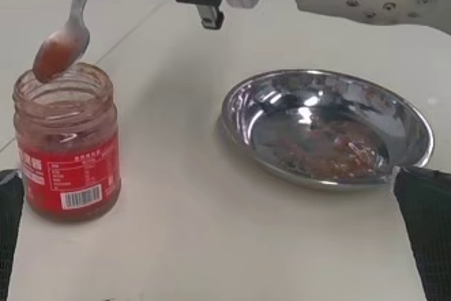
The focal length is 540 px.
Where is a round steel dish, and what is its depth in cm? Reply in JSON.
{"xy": [324, 128], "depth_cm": 38.2}
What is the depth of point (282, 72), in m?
0.407
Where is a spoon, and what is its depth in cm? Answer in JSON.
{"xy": [64, 45], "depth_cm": 29.2}
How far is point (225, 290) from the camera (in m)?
0.271
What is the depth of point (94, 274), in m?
0.279
